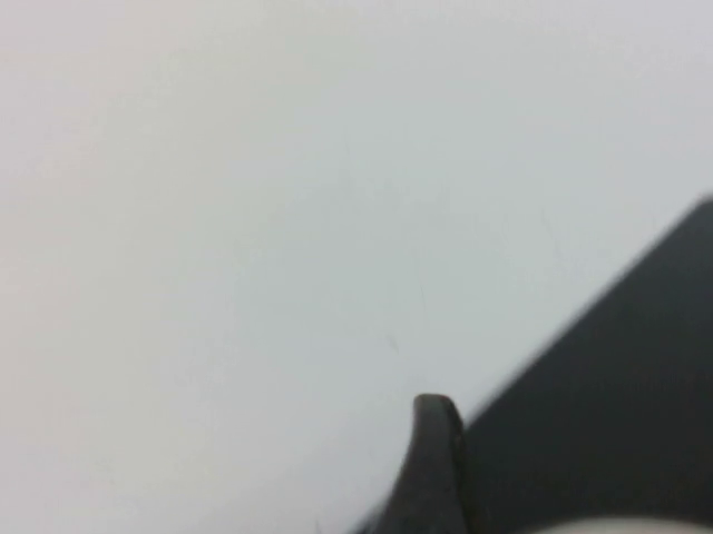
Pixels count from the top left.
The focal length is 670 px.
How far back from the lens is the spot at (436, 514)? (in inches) About 2.9 inches
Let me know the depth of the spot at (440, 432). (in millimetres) About 95 millimetres
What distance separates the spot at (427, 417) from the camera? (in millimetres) About 100 millimetres
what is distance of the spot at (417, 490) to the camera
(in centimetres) About 7.9 centimetres
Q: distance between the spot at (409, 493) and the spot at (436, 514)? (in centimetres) About 0.5 centimetres
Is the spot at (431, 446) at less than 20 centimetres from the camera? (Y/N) Y
